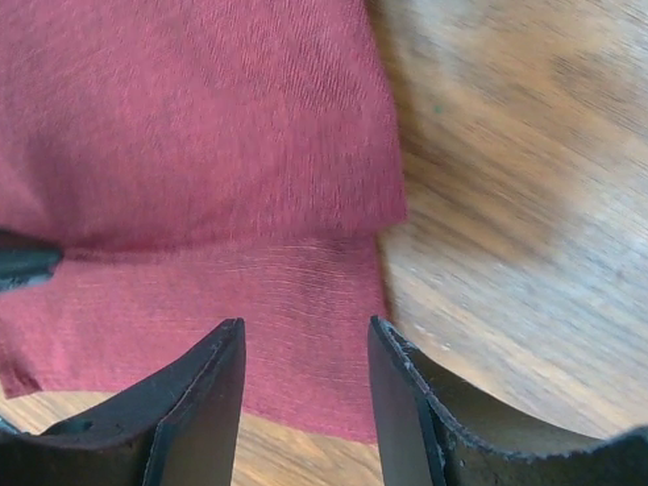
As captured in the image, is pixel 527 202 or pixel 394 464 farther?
pixel 527 202

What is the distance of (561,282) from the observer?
165 mm

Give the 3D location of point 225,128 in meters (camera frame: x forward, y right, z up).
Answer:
(0.181, -0.034, 0.040)

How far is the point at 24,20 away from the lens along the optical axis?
0.640 ft

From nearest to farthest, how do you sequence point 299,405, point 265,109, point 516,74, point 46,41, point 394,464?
point 394,464
point 516,74
point 265,109
point 46,41
point 299,405

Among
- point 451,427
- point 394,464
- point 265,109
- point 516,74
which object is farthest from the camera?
point 265,109

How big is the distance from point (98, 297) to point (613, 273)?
0.221 metres

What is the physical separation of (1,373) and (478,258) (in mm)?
298

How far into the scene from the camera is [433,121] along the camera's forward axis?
0.521 ft

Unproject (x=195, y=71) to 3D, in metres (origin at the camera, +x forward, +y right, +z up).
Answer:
(0.177, -0.044, 0.058)

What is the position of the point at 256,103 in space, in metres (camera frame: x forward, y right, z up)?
(0.173, -0.023, 0.046)

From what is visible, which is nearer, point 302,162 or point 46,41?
point 302,162

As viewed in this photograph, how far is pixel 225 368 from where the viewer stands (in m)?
0.113

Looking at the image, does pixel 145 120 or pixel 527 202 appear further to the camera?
pixel 145 120

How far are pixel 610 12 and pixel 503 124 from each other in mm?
36

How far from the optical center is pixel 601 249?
0.157 meters

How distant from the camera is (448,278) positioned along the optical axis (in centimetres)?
17.9

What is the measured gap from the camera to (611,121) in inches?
5.57

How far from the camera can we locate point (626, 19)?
0.131 metres

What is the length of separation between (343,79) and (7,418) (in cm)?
35.0

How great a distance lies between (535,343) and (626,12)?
0.102m

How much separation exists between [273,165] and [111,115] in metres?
0.070

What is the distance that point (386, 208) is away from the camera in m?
0.173
